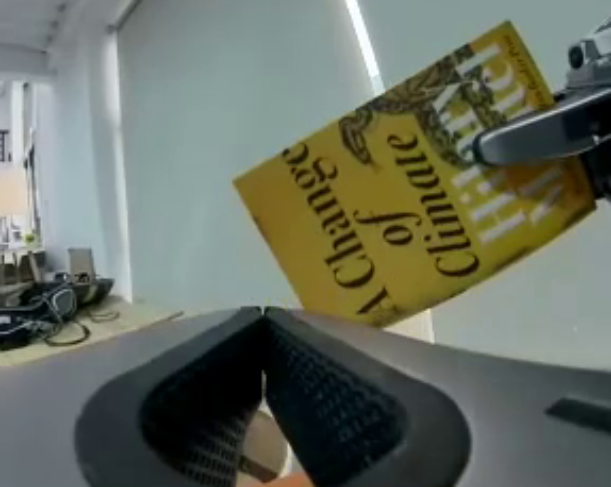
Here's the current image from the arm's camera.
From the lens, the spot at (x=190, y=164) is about 1379 millimeters away.
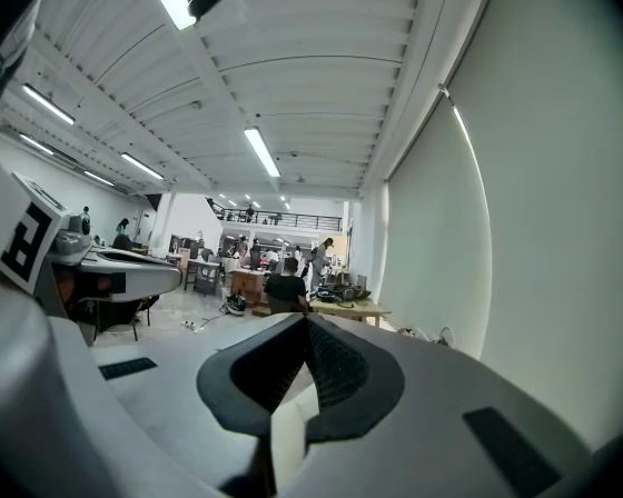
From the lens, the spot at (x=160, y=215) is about 3732 millimeters away.
